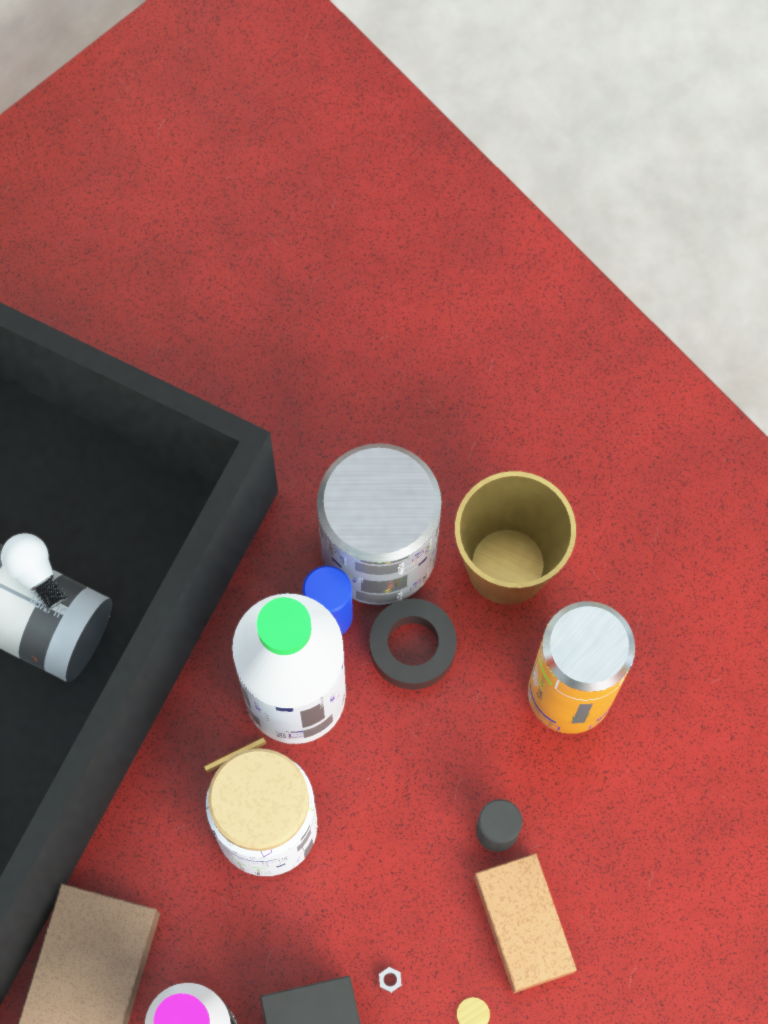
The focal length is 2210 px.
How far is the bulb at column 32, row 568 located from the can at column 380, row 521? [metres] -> It's about 0.21 metres.
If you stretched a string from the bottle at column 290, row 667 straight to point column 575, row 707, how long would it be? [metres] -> I get 0.18 metres.
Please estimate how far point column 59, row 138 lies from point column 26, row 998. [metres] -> It comes to 0.57 metres.
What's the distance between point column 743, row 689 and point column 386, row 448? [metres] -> The distance is about 0.28 metres.
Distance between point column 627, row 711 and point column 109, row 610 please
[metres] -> Roughly 0.33 metres.
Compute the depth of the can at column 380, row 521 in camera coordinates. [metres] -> It's roughly 1.31 metres from the lens.
